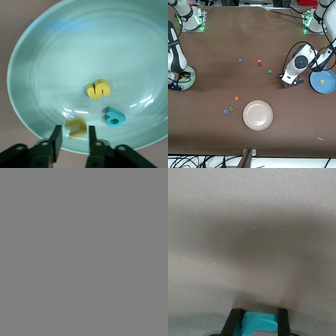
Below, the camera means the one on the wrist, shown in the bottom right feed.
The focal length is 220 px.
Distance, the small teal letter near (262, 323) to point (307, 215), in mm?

approximately 78 mm

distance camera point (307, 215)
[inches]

approximately 5 in

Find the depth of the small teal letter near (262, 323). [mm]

approximately 151 mm

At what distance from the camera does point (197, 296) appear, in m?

approximately 0.16 m

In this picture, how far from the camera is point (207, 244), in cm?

approximately 14 cm

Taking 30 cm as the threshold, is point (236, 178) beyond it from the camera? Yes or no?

no

